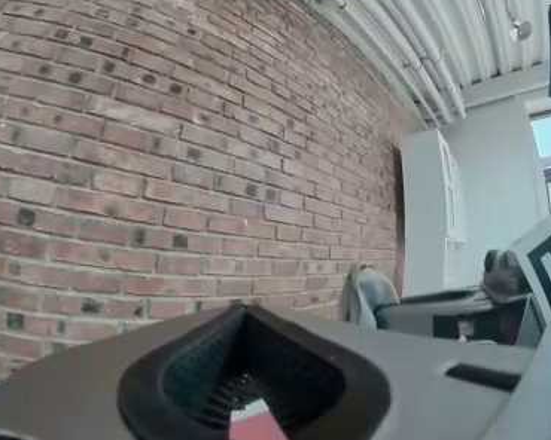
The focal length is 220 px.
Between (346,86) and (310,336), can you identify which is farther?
(346,86)

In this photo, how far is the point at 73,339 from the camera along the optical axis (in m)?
0.356

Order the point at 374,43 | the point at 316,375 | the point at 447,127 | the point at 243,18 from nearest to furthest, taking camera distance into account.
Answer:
1. the point at 316,375
2. the point at 243,18
3. the point at 374,43
4. the point at 447,127

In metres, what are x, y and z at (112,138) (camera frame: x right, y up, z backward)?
(-0.379, 0.187, -0.419)

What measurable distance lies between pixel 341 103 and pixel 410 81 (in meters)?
1.105

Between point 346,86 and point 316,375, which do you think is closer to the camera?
point 316,375

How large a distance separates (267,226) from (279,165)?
21.7 centimetres

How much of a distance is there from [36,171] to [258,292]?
67.2 centimetres

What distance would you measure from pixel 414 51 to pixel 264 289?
1907mm

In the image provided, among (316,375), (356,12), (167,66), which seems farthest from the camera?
(356,12)

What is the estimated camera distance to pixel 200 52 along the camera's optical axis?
56.3cm

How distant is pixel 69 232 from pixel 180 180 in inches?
11.58

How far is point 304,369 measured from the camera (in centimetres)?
7.3

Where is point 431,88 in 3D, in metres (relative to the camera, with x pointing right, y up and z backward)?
(1.409, 1.109, -1.611)

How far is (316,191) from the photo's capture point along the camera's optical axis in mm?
887

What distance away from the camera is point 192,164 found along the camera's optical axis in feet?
1.828

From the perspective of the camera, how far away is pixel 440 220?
3.911 ft

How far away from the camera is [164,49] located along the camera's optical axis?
48.8 centimetres

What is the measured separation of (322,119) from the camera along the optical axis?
0.942 meters

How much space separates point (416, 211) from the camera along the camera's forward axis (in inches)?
51.41

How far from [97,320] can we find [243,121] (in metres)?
0.686

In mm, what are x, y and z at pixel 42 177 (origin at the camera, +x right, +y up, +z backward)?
(-491, 80, -321)

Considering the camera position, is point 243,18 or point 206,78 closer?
point 206,78
